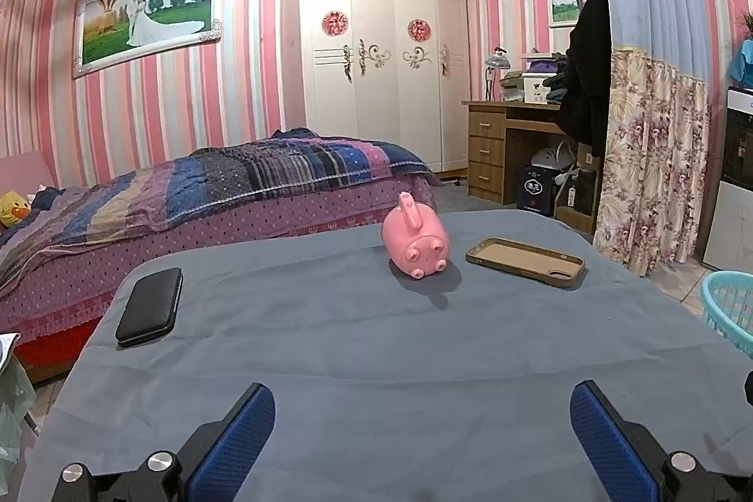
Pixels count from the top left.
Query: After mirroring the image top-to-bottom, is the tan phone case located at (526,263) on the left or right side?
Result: Right.
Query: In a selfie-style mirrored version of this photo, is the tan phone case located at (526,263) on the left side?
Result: Yes.
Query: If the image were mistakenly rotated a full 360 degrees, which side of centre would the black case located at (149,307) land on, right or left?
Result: Left.
